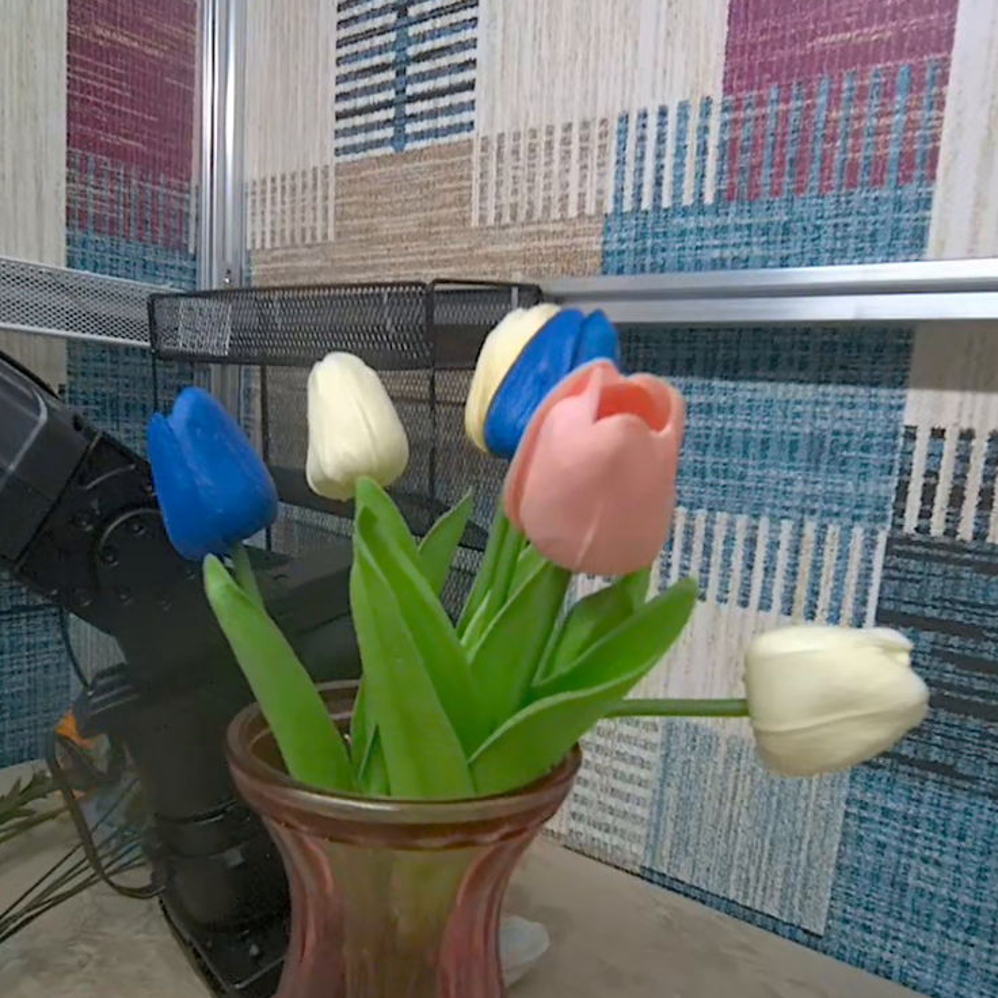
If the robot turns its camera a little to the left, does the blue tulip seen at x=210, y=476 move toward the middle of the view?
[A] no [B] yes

B

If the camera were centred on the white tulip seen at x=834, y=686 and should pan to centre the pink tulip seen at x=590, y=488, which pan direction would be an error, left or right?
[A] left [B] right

B

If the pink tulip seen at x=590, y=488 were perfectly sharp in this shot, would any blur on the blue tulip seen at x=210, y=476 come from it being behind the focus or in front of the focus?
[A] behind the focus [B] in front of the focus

A

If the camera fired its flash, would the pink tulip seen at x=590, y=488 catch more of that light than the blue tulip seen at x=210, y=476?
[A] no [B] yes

B

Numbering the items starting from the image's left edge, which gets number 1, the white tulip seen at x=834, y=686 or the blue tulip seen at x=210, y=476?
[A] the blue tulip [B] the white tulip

A

